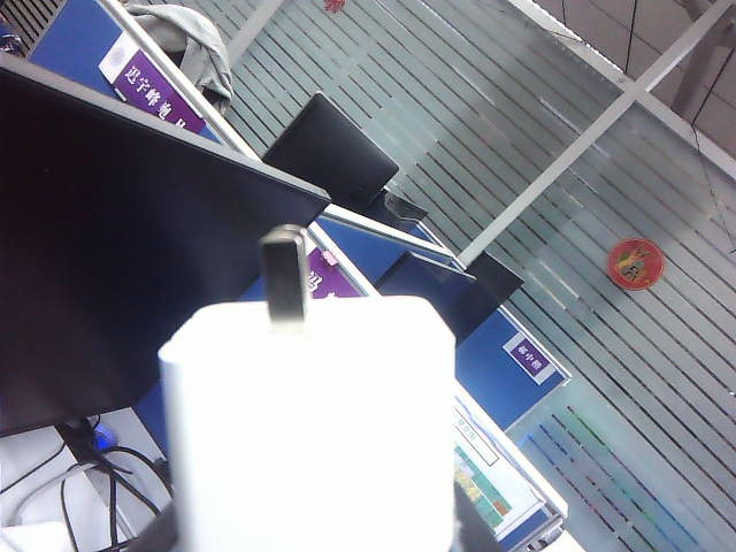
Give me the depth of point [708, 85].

Roughly 246.6 cm

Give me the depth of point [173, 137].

Roughly 33.2 cm

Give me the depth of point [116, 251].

Roughly 39.1 cm

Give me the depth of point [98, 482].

Roughly 65.2 cm

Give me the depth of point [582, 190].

Roughly 165.1 cm

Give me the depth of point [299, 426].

Roughly 7.8 cm

